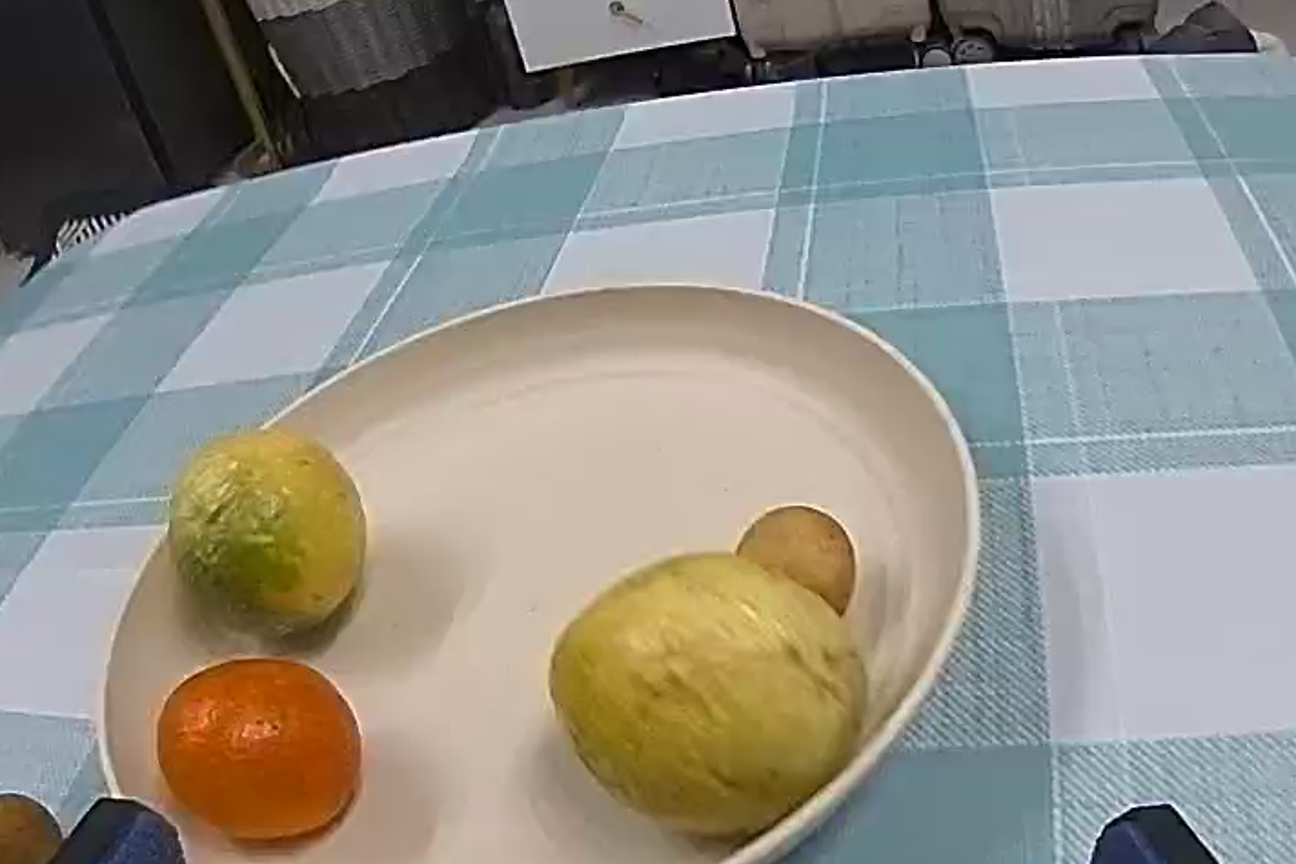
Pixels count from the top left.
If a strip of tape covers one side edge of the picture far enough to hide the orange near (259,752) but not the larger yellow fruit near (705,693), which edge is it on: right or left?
left

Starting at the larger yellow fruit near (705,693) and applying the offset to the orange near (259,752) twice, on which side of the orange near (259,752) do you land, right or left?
left

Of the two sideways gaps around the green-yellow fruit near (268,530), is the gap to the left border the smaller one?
yes

